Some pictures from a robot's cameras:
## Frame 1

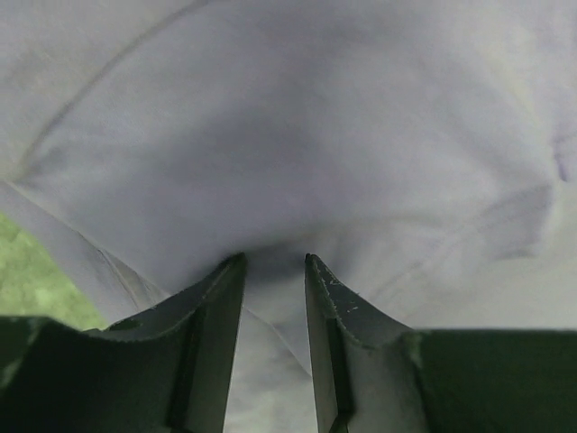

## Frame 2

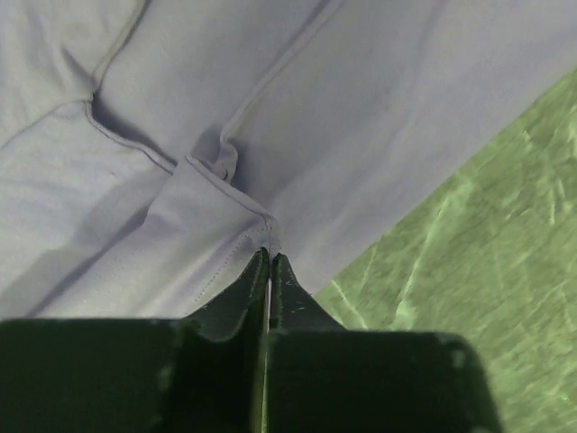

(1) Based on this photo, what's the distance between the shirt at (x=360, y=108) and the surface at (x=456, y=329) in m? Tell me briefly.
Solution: About 0.170 m.
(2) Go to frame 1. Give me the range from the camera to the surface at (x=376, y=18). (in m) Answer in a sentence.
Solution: It's about 0.125 m away.
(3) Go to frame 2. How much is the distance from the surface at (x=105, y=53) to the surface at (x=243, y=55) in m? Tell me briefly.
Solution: Around 0.056 m.
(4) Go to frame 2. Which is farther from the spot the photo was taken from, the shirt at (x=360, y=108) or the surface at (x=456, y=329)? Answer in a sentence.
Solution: The surface at (x=456, y=329) lies farther out.
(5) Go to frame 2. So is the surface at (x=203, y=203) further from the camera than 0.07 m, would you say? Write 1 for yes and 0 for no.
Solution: 1
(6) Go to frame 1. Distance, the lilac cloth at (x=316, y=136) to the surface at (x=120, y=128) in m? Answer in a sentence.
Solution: My estimate is 0.072 m.
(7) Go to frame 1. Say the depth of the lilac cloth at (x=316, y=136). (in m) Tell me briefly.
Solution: Maybe 0.138 m.
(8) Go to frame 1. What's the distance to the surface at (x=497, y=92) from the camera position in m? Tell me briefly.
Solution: 0.145 m from the camera.
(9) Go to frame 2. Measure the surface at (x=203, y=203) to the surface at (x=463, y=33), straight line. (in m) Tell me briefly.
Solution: Roughly 0.135 m.
